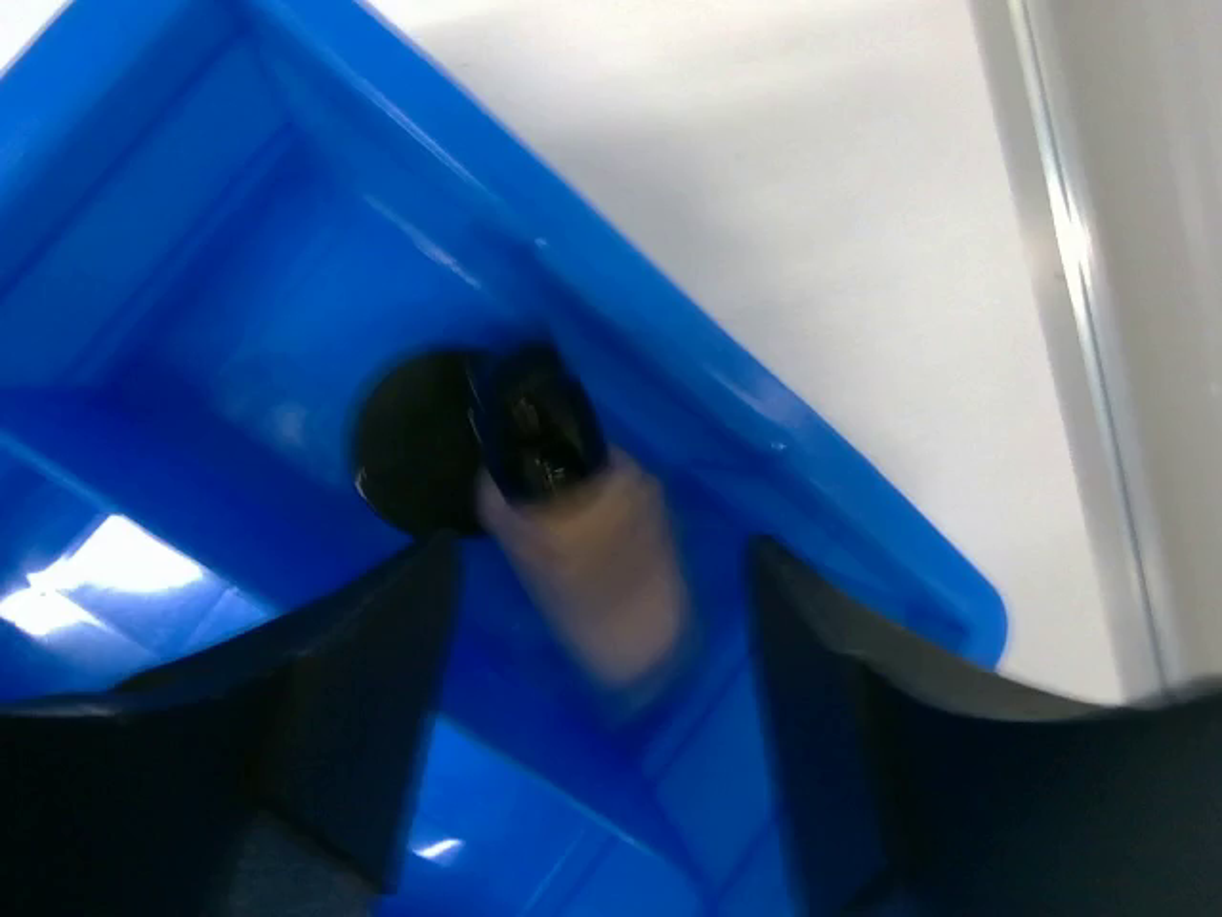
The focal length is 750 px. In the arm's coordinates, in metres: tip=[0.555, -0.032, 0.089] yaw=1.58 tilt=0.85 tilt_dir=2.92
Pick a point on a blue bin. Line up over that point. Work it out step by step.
Blue bin: pixel (260, 209)
Where the gripper would land: (580, 534)
Gap right in the image: about -0.073 m
Gap up in the image: about 0.077 m
Image right, in the arm's axes = (cos(yaw), sin(yaw)) = (cos(1.58), sin(1.58)) = (-0.009, 1.000)
Image up, in the arm's axes = (-sin(yaw), cos(yaw)) = (-1.000, -0.009)
Move = gap right * image right + gap up * image up = -0.073 * (-0.009, 1.000) + 0.077 * (-1.000, -0.009) = (-0.076, -0.074) m
New position = tip + move = (0.555, -0.032) + (-0.076, -0.074) = (0.479, -0.106) m
Distance to move = sqrt((-0.076)^2 + (-0.074)^2) = 0.106 m
Lined up before the move (within 0.02 m)? 0.106 >= 0.02, so no
